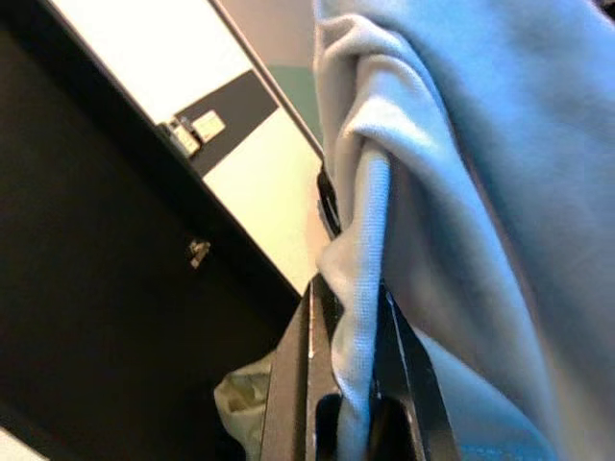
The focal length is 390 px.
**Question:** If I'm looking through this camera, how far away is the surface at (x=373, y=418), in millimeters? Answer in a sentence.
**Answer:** The surface at (x=373, y=418) is at a depth of 65 mm.

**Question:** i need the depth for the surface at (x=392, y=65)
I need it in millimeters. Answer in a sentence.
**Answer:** From the look of it, the surface at (x=392, y=65) is 93 mm from the camera.

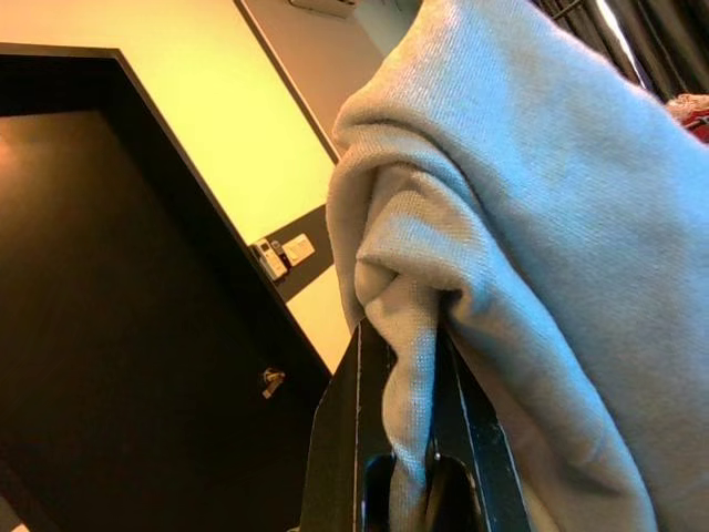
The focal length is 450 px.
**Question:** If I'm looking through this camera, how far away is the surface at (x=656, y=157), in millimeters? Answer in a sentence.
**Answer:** The surface at (x=656, y=157) is at a depth of 86 mm.

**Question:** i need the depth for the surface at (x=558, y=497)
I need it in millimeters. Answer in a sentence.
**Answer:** From the look of it, the surface at (x=558, y=497) is 89 mm from the camera.

